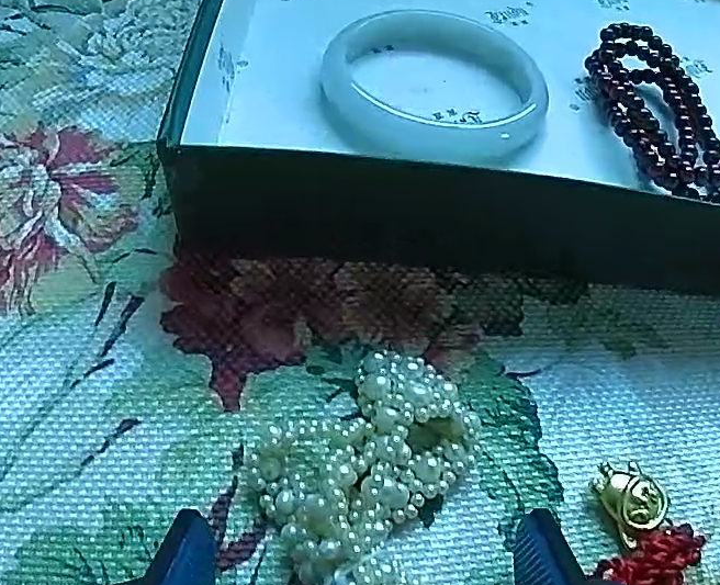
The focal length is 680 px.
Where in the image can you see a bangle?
[432,83]

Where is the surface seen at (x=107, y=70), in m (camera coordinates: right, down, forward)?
(-0.082, -0.074, 0.203)

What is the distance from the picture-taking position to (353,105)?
184 mm

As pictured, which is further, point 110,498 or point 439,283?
point 439,283

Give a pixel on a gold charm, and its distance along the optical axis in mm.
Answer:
(630,495), 127 mm

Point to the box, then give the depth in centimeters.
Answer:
[586,232], 14.9 centimeters

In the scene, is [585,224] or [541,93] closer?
[585,224]

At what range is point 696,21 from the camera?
26.2 centimetres

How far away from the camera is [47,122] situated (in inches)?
7.35

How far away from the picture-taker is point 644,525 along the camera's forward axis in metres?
0.125

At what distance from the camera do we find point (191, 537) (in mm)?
106

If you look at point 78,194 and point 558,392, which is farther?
point 78,194

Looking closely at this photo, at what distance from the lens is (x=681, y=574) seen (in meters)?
0.118

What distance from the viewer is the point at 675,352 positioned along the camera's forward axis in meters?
0.157

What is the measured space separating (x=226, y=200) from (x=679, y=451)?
0.384ft

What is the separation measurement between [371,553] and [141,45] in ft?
0.594

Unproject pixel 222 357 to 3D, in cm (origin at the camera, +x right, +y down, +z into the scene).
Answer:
(-3.0, 1.4, 14.6)

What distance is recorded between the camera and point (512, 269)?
164mm

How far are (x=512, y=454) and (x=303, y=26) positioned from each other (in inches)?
6.23

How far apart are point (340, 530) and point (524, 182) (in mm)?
78
